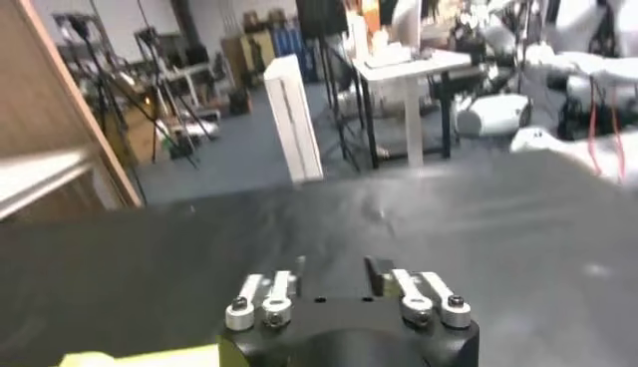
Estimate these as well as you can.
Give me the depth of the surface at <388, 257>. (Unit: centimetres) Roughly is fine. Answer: 32 centimetres
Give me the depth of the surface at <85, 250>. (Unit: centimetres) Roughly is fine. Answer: 45 centimetres
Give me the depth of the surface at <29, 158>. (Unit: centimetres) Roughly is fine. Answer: 120 centimetres
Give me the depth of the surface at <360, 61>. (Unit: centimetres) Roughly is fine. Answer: 162 centimetres
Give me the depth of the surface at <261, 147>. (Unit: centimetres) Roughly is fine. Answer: 346 centimetres
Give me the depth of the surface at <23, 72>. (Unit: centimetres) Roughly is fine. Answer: 127 centimetres
